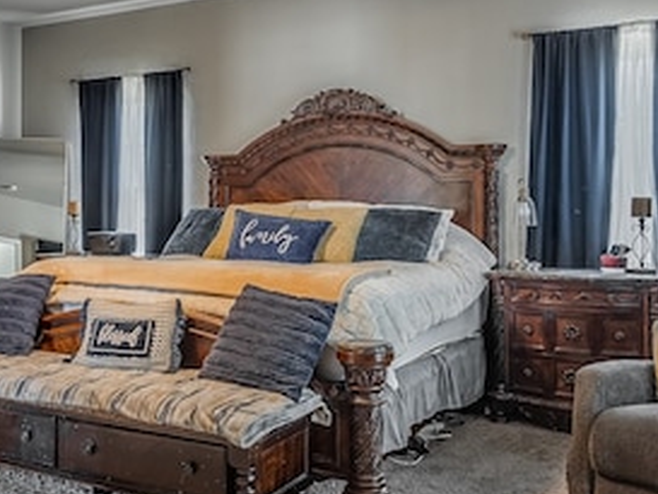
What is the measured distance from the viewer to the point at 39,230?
6709 mm

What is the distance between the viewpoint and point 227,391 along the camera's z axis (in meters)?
2.97

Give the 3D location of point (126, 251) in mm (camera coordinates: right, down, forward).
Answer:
(-1566, 35, 6387)

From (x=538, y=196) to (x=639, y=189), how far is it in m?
0.54

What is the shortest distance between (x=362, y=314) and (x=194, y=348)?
2.41 ft

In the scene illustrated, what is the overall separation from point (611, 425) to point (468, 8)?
323cm

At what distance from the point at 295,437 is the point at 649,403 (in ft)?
4.10

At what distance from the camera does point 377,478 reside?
10.2ft

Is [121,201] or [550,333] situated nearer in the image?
[550,333]

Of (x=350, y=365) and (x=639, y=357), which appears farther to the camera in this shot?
(x=639, y=357)

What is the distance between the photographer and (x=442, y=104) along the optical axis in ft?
18.0

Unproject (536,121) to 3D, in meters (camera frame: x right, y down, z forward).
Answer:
(1.21, -0.75, 5.18)

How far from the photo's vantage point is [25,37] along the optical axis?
279 inches

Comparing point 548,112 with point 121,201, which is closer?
point 548,112

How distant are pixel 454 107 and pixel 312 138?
0.97m

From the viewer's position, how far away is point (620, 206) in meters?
5.02

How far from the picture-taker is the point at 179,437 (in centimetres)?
286

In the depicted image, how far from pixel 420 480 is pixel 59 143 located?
4.45m

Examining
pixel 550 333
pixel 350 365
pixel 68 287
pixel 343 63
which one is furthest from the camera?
pixel 343 63

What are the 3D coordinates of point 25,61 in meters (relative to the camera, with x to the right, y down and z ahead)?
(-2.66, -1.62, 7.11)

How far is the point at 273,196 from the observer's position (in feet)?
19.3

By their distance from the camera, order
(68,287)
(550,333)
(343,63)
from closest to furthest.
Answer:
(68,287) → (550,333) → (343,63)

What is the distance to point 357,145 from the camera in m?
5.63
